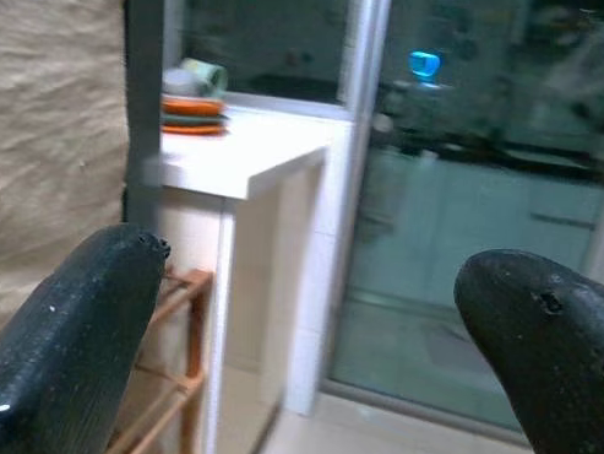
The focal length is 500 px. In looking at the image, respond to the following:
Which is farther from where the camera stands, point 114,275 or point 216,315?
point 216,315

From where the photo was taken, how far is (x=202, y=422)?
79.9 cm

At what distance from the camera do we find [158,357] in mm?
677

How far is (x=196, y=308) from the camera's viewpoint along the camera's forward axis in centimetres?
72.6

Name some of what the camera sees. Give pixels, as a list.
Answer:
- white bench [240, 163]

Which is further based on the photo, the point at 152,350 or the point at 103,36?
the point at 152,350

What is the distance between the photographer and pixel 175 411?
72.1 centimetres

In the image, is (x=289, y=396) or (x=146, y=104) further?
(x=289, y=396)

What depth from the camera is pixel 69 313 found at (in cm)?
6.4

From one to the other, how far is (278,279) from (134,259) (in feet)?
2.927

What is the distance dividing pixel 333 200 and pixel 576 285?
1010 millimetres

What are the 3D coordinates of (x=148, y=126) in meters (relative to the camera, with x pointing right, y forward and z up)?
(-0.164, 0.522, 0.107)

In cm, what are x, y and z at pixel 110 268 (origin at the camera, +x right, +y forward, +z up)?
(-3.0, 7.7, -0.7)

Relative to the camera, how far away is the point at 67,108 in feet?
1.285

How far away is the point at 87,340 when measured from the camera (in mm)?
66

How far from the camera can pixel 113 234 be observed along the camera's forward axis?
0.287 ft

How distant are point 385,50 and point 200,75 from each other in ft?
1.307

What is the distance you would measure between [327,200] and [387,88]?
0.276 metres
